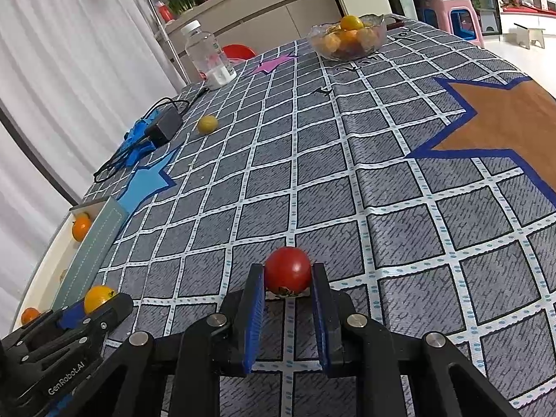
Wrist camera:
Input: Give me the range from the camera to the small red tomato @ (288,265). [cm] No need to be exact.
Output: 11
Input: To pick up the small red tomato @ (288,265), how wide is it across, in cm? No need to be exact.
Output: 2
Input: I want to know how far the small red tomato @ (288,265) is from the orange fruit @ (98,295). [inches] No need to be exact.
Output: 7
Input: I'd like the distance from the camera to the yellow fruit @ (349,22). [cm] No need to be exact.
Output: 31
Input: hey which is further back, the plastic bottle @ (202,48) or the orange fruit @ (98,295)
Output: plastic bottle
